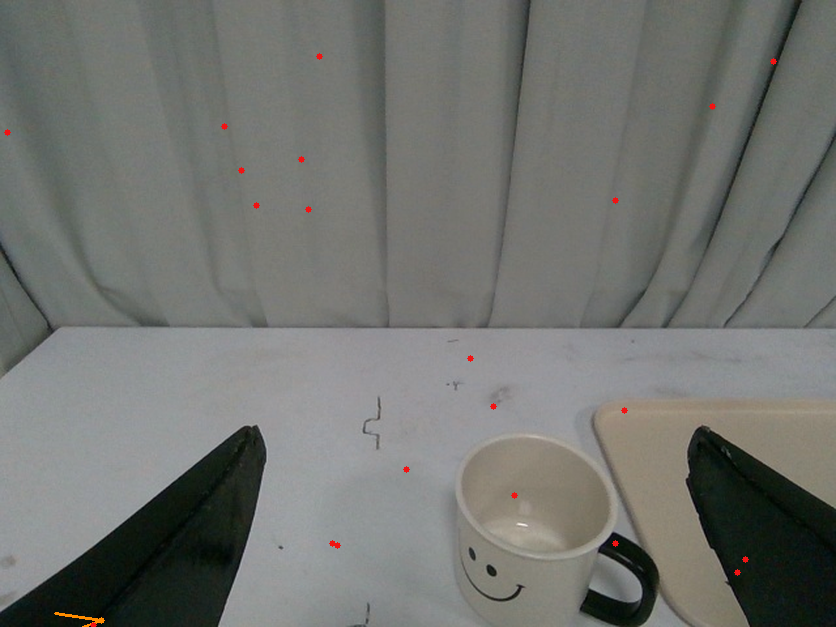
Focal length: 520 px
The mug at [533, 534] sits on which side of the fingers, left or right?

right

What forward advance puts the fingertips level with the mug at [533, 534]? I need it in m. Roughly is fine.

approximately 0.18 meters

